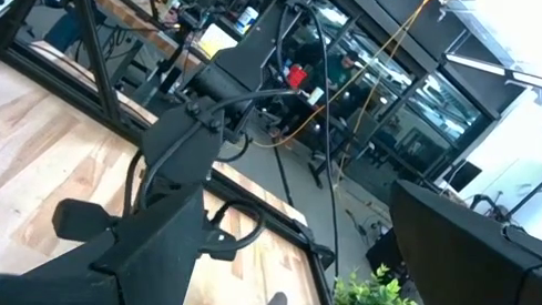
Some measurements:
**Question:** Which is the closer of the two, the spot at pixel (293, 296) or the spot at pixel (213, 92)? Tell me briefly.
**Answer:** The spot at pixel (213, 92), by the look of it.

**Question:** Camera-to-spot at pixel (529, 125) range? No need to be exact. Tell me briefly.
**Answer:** The depth is 409 cm.

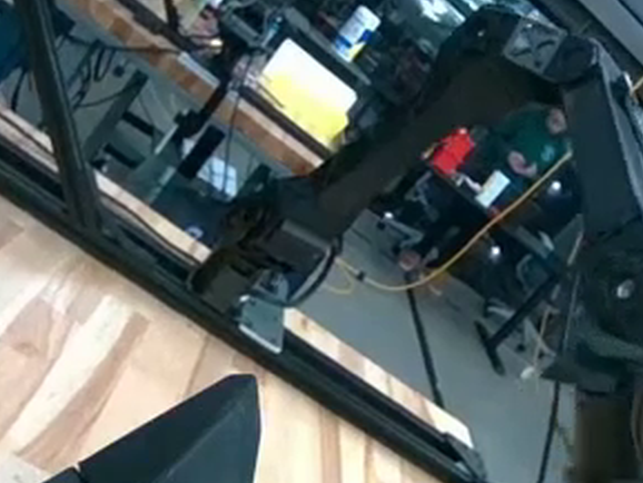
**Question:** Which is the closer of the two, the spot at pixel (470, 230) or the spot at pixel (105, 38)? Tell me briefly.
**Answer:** The spot at pixel (105, 38), by the look of it.

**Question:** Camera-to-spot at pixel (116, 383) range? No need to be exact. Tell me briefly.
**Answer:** The depth is 57 cm.

